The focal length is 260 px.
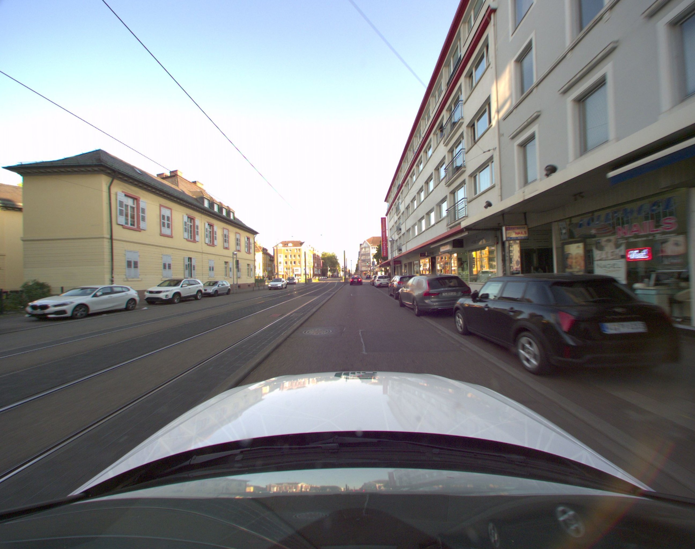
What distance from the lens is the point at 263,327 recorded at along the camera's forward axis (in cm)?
761

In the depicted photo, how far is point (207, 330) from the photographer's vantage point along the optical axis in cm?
736

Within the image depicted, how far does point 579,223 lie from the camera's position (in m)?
7.50

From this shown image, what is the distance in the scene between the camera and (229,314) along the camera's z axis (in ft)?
34.8

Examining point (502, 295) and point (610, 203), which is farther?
point (610, 203)

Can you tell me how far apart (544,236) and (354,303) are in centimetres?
917

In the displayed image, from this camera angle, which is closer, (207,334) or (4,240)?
(207,334)

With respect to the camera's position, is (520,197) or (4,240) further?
(4,240)

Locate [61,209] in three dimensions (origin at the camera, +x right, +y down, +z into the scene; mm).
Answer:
(-19238, -4123, 17197)

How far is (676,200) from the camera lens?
529 cm

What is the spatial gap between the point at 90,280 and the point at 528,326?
23.9m

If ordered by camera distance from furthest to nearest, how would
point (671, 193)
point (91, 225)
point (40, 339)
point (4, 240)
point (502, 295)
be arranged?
point (4, 240) → point (91, 225) → point (40, 339) → point (671, 193) → point (502, 295)

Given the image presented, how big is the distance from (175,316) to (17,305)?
32.4 feet

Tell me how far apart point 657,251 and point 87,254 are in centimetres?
2670

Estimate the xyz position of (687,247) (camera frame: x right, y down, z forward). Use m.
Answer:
(6.61, -0.49, 5.13)

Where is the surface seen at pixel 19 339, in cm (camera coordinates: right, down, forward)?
(-1023, 201, 799)

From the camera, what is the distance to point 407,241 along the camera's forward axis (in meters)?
32.1

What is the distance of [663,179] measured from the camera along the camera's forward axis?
4914 mm

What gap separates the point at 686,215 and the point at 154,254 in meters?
28.1

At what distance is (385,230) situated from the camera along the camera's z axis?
50233 mm

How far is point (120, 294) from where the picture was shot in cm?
1392

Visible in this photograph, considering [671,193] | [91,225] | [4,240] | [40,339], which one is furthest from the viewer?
[4,240]

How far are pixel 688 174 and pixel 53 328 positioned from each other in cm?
1835
